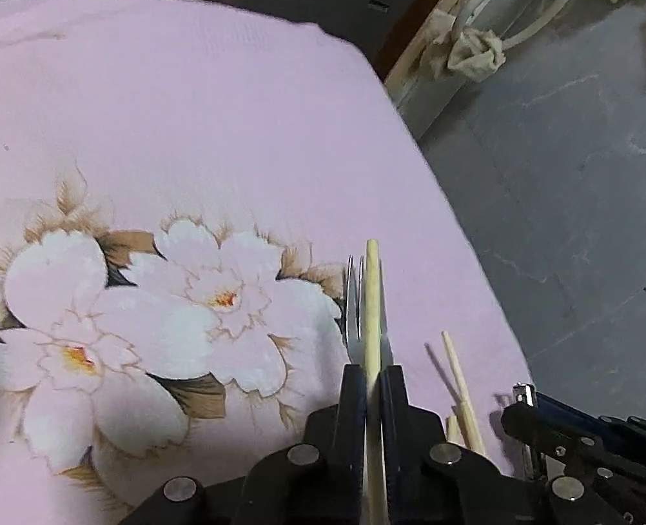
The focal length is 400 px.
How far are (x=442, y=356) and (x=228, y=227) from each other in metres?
0.136

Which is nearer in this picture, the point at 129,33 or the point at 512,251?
the point at 129,33

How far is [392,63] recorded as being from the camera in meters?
0.834

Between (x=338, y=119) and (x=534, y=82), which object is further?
(x=534, y=82)

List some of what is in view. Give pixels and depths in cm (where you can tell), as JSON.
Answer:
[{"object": "flowered tablecloth", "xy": [133, 136], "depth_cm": 20.3}, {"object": "pale chopstick", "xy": [372, 316]}]

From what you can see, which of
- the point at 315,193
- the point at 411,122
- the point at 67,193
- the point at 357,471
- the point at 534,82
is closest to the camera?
the point at 357,471

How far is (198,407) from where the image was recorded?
0.466 feet

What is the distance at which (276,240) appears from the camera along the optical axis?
211 mm

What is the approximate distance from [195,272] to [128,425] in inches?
3.02

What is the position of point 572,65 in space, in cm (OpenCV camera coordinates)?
(44.8, -37.5, 56.3)

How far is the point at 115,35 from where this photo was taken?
23.8cm

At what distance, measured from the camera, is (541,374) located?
2.107ft

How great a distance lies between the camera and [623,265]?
1.652 ft

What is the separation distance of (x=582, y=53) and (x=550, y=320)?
1.677ft

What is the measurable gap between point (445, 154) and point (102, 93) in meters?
0.810

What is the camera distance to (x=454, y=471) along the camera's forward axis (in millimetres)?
71

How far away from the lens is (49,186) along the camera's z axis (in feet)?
0.540

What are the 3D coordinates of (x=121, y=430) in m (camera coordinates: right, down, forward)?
(-0.076, 0.060, 0.124)
